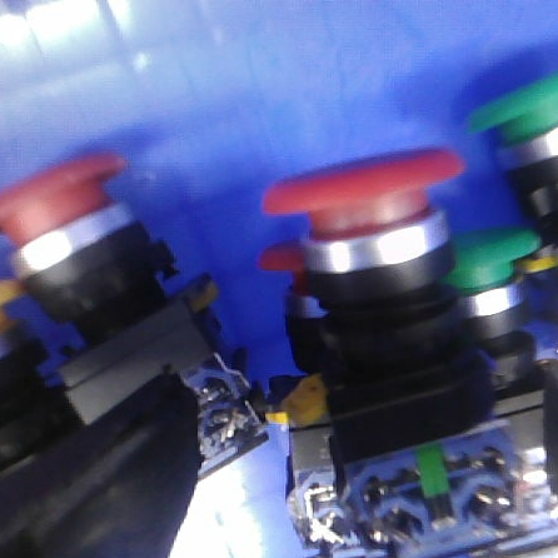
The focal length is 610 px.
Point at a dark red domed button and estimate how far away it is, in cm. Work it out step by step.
Location: (65, 193)
Edges: (34, 175), (58, 227)
Span in pixels = sqrt((58 - 34)^2 + (227 - 175)^2) = 57 px
True span: about 1.2 cm
Distance = focal length * true span / span in pixels = 610 * 1.2 / 57 = 12.8 cm
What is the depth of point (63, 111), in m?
0.16
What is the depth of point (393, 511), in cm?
11.7
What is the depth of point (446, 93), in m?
0.17
